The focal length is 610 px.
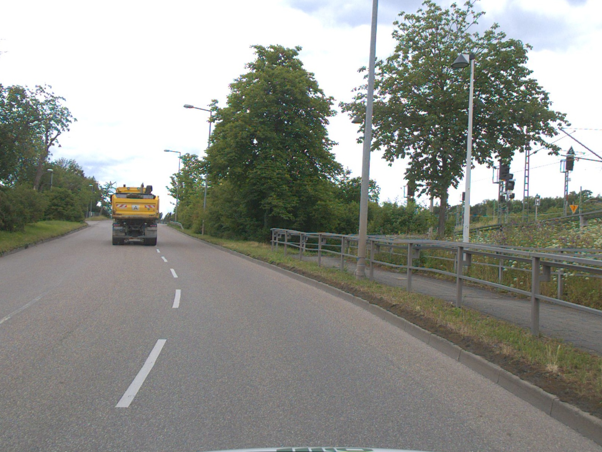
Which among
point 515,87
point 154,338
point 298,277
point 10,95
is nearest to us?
point 154,338

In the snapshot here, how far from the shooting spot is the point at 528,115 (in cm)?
1958

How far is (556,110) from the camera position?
21.2 metres

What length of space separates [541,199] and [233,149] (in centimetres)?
2499

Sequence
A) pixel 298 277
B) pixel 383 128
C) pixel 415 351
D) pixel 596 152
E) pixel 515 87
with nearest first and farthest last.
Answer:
1. pixel 415 351
2. pixel 298 277
3. pixel 515 87
4. pixel 383 128
5. pixel 596 152

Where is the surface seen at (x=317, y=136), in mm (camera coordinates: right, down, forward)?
(1035, -5196, 37204)

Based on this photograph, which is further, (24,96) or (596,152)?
(24,96)

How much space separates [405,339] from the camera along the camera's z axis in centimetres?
836

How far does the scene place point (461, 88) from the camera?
2056 cm

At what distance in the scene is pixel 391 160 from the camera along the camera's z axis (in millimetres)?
24938

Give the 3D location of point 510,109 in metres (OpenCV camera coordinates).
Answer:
(6.74, -3.57, 19.68)

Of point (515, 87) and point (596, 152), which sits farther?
point (596, 152)

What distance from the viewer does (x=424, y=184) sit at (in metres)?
22.6

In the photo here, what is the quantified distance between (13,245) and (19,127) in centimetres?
1112

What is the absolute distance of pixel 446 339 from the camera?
768 centimetres

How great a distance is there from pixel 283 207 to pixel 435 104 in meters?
13.5

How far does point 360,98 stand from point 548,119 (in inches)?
257

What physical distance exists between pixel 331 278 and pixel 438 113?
32.6ft

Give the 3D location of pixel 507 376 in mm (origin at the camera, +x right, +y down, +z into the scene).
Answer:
(2034, 1412, 6021)

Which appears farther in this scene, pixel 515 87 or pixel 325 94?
pixel 325 94

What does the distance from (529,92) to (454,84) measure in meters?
2.70

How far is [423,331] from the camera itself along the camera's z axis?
27.8 feet

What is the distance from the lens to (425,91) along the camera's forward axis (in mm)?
22909
